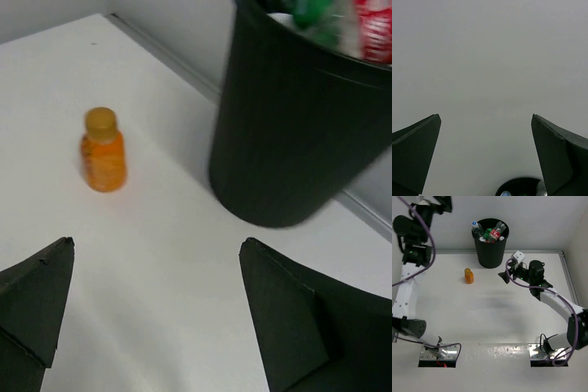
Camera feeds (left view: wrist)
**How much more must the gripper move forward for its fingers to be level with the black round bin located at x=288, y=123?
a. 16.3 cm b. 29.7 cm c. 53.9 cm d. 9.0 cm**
a.

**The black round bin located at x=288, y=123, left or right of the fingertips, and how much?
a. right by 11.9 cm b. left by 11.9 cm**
a.

